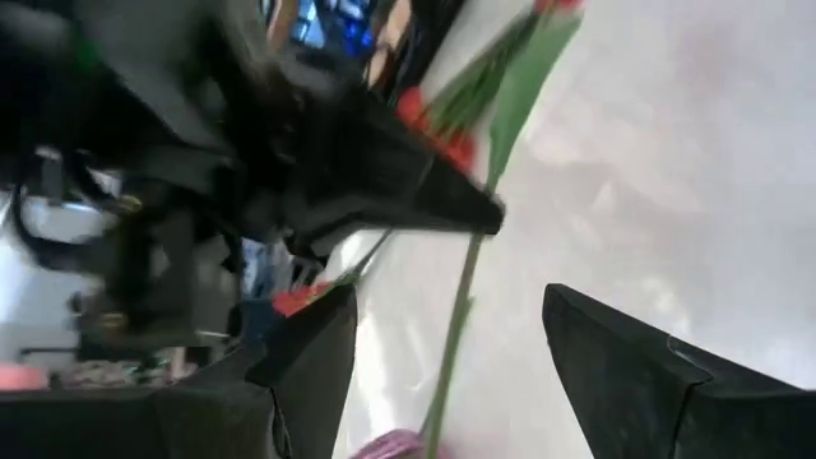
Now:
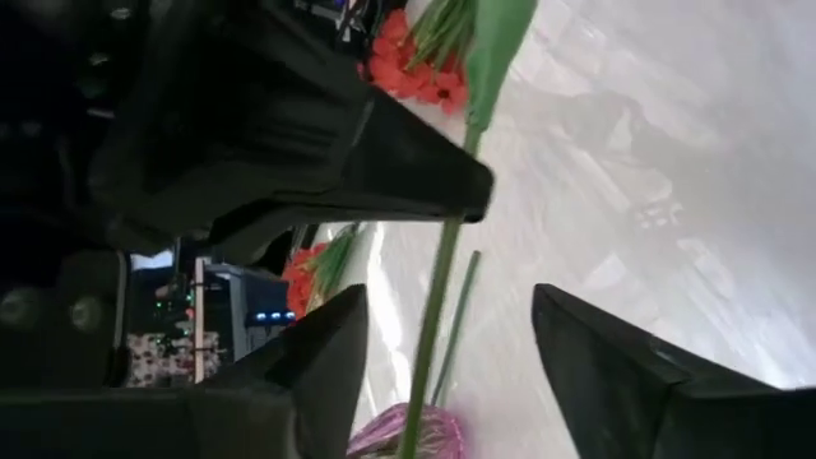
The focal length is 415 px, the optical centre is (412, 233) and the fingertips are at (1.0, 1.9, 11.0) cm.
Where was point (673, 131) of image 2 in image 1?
[646, 193]
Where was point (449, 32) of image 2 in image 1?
[459, 112]
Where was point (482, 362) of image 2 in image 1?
[472, 402]
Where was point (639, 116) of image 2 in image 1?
[619, 181]
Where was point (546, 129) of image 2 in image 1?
[542, 190]
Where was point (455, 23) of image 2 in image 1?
[465, 105]
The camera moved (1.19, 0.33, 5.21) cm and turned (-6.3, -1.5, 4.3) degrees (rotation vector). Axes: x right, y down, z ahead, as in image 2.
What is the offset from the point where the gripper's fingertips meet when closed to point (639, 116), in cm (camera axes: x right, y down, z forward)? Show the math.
Same point in image 1: (619, 181)
Lens distortion: small
Without the rotation = (619, 181) rotated by (6.3, 1.5, -4.3) degrees = (631, 116)
Disparity in x = 631 − 639 = -8 px, too small to triangulate
Estimated depth ≈ 18.2 cm
Right of the camera ≈ 10.1 cm
Down from the camera ≈ -5.2 cm
From the fingertips = (right, down, depth) − fingertips = (10.1, -5.2, 18.2) − (1.0, 1.9, 11.0) = (9.1, -7.1, 7.2) cm
Between the fingers? no
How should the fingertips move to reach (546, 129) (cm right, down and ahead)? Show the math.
Same point in image 1: (542, 190)
Lens distortion: small
Without the rotation = (542, 190) rotated by (6.3, 1.5, -4.3) degrees = (551, 132)
Disparity in x = 551 − 546 = 5 px, too small to triangulate
Estimated depth ≈ 22.9 cm
Right of the camera = (x − centre x) × depth / focal length = (546 − 412) × 22.9 / 415 = 7.4 cm
Down from the camera = (y − centre y) × depth / focal length = (129 − 233) × 22.9 / 415 = -5.7 cm
From the fingertips = (right, down, depth) − fingertips = (7.4, -5.7, 22.9) − (1.0, 1.9, 11.0) = (6.4, -7.6, 11.9) cm
Between the fingers? no
